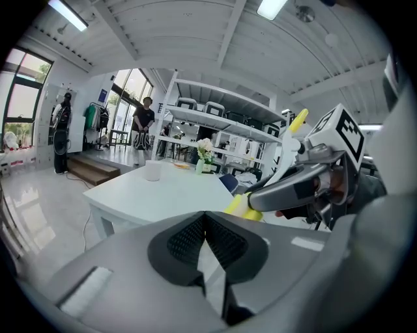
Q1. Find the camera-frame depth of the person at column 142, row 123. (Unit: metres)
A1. Approx. 2.026m.

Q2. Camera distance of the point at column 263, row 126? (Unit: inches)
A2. Approx. 58.5in.

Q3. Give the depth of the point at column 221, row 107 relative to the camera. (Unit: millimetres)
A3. Approx. 1297mm.

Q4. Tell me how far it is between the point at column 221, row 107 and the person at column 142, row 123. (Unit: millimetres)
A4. Approx. 1916mm.

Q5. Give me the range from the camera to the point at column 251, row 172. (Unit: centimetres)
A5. Approx. 167.8cm.

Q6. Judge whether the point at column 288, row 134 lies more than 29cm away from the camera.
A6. No.

